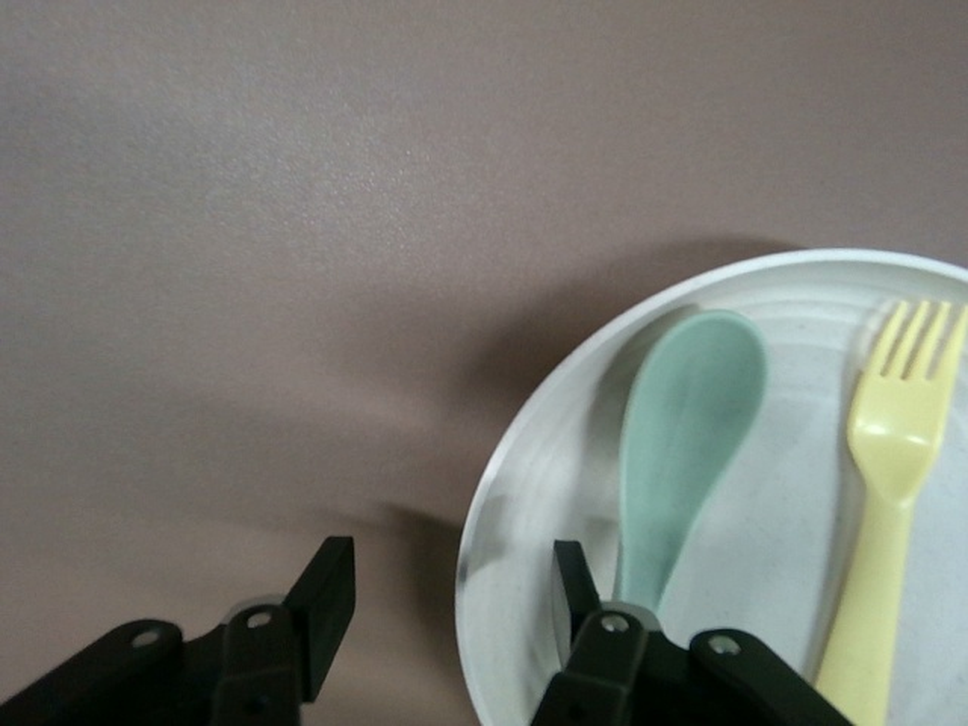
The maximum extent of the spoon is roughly 7 centimeters.
